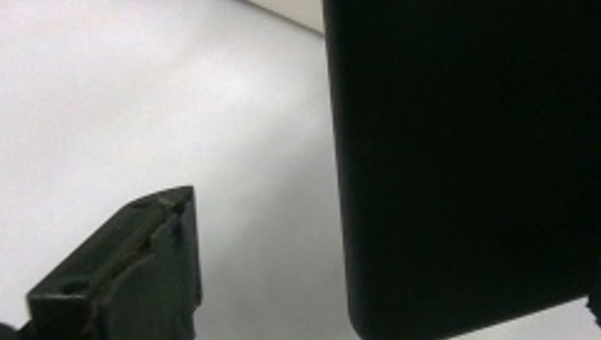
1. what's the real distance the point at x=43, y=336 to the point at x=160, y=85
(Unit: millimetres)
252
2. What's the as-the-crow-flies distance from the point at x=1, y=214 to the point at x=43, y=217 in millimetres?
18
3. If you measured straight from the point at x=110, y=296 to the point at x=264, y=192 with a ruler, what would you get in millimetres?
191
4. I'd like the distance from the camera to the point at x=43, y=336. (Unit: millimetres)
68
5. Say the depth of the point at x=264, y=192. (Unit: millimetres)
260
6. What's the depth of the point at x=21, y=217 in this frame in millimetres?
246
